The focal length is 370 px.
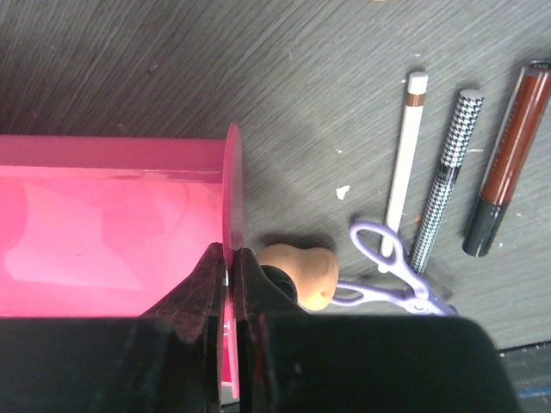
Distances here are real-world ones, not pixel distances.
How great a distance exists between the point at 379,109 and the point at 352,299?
0.463 feet

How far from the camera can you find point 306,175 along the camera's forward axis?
0.693 feet

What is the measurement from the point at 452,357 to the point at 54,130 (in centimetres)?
23.8

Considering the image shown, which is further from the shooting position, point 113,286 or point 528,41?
point 113,286

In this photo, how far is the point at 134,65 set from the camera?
180 mm

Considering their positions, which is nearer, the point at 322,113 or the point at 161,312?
the point at 161,312

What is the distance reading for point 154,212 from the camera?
173mm

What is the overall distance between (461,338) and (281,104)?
163mm

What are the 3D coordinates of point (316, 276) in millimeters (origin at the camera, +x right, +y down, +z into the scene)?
(24, 42, 225)

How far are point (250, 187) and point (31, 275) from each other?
145 millimetres

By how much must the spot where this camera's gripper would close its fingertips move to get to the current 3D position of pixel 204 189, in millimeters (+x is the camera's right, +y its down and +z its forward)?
(-13, -27, 13)

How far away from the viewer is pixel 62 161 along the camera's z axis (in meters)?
0.132

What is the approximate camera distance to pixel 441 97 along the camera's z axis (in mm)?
174

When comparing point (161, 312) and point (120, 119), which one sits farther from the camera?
point (120, 119)

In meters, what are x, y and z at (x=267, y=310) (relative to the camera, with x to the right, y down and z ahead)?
(-0.002, 0.023, 0.084)

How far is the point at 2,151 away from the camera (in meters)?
0.133

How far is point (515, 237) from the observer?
0.730 feet

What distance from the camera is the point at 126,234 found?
185mm

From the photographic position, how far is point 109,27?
16.8 cm

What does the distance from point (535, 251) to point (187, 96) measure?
0.213m

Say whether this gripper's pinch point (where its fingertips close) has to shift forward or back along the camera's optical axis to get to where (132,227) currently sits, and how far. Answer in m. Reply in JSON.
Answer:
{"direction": "forward", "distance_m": 0.033}

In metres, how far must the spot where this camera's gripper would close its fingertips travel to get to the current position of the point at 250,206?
0.086

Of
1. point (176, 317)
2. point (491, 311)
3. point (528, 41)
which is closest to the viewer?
point (176, 317)

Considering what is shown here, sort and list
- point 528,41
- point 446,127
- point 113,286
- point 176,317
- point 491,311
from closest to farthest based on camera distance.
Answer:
point 176,317
point 528,41
point 446,127
point 113,286
point 491,311

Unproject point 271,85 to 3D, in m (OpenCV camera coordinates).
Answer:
(-0.002, -0.058, 0.179)

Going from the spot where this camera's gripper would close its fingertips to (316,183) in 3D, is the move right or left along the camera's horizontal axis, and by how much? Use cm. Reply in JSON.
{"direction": "right", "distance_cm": 4.1}

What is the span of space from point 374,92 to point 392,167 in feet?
0.142
